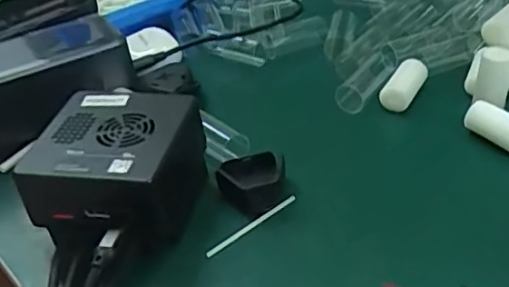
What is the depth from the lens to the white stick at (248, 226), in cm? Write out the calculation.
Edge pixels: (206, 256), (295, 196)
Actual size across the view ≈ 5.7 cm
Size in pixels = √((295 − 206)² + (256 − 196)²) = 107 px
Focal length ≈ 580 px
Depth = focal length × actual size ÷ size in pixels = 580 × 5.7 ÷ 107 = 30.9 cm
